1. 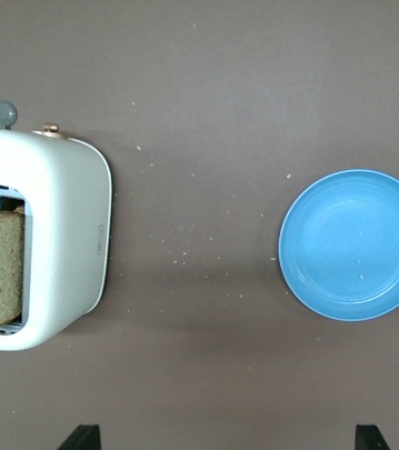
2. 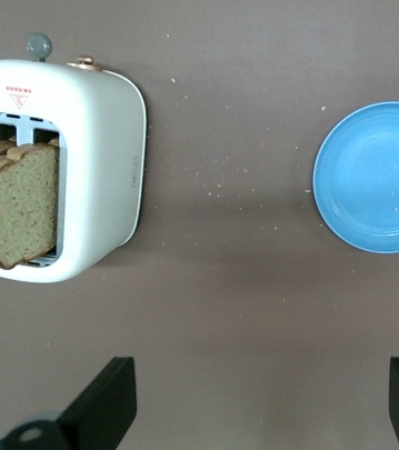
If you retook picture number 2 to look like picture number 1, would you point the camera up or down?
Up
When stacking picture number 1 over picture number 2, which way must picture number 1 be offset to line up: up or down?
Up
